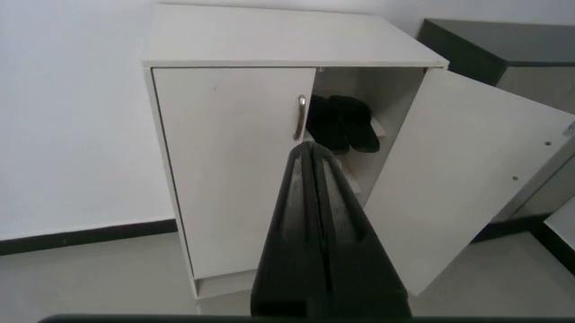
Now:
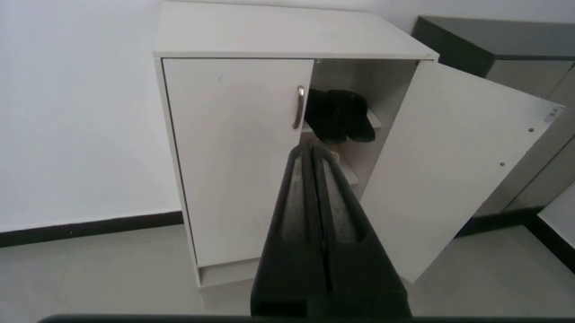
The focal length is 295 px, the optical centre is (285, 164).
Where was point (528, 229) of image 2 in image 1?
[534, 236]
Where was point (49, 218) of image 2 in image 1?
[41, 226]
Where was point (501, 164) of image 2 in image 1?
[514, 178]
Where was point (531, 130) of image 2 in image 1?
[548, 143]
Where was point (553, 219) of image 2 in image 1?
[560, 226]
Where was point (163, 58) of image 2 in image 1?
[153, 68]
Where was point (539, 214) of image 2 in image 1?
[545, 221]
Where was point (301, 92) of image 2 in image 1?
[302, 102]
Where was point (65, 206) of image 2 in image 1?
[57, 215]
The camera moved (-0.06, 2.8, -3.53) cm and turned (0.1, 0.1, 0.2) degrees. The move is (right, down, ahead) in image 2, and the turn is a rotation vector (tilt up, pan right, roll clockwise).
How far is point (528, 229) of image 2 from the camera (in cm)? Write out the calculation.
Match in image 1: (534, 236)
Lens distortion: small
Without the rotation = (534, 236) rotated by (-0.1, -0.1, -0.2) degrees = (533, 236)
Disparity in y = 236 - 229 = 7 px, too small to triangulate
Depth ≈ 148.7 cm
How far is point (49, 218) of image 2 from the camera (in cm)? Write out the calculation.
Match in image 1: (41, 226)
Lens distortion: small
Without the rotation = (41, 226) rotated by (-0.1, -0.1, -0.2) degrees = (40, 227)
Disparity in x = 40 - 49 = -9 px, too small to triangulate
Depth ≈ 104.0 cm
